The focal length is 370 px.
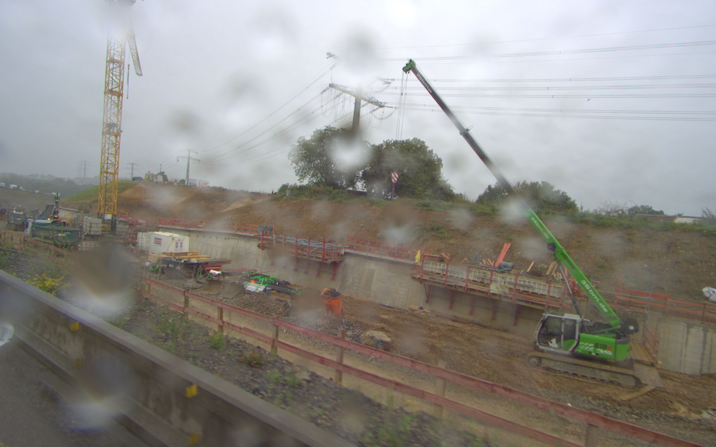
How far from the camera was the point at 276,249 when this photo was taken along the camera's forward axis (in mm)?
40415

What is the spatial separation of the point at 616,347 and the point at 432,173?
5427 centimetres

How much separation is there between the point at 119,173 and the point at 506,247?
48.2 m

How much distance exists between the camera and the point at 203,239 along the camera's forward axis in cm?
5358

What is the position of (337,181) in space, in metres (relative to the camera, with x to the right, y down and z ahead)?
(-4.37, -9.71, 71.48)

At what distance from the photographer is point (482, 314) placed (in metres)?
29.2

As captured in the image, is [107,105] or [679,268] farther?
[107,105]

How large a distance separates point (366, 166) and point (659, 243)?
165 feet

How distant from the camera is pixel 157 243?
45.7m

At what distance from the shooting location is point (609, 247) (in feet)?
103

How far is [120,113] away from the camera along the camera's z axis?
4766cm

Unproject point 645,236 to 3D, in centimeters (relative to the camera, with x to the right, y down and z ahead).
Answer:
(2427, 23, 3121)

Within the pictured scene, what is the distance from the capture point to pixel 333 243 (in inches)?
1550

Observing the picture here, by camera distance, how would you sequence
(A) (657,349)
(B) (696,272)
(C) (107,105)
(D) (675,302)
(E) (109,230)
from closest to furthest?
1. (A) (657,349)
2. (D) (675,302)
3. (B) (696,272)
4. (C) (107,105)
5. (E) (109,230)

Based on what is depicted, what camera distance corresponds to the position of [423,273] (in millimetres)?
31585

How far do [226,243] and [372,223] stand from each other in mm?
20494

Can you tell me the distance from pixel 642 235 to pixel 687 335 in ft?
37.1

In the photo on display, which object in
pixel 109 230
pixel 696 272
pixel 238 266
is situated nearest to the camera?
pixel 696 272

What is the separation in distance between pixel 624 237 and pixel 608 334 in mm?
18741

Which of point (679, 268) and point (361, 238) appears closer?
point (679, 268)

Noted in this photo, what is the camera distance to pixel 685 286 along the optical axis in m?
25.8

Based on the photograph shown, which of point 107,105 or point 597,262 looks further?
point 107,105

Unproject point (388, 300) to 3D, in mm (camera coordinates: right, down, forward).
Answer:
(2628, 5984, 34034)
